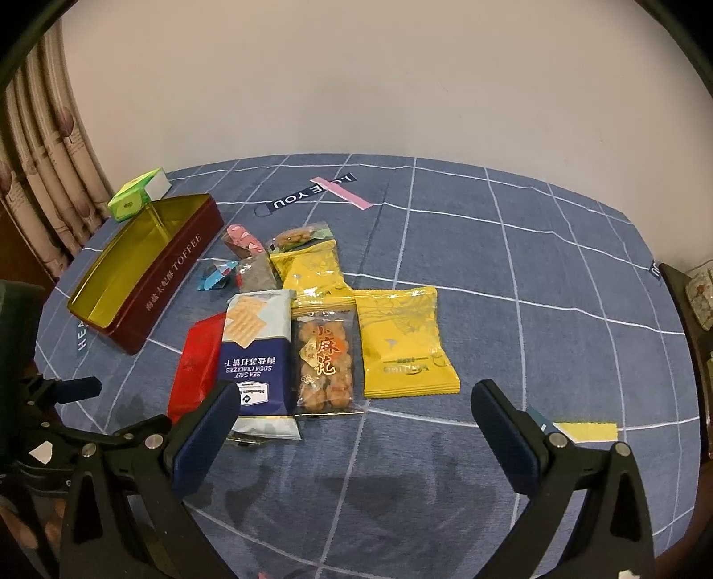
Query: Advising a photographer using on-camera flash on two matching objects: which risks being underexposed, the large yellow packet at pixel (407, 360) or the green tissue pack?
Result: The green tissue pack.
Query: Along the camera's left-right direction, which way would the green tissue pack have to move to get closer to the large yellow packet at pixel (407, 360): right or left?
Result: Right.
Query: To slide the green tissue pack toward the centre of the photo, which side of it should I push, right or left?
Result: Left.
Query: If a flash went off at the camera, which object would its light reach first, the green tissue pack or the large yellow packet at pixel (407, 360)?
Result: The large yellow packet.
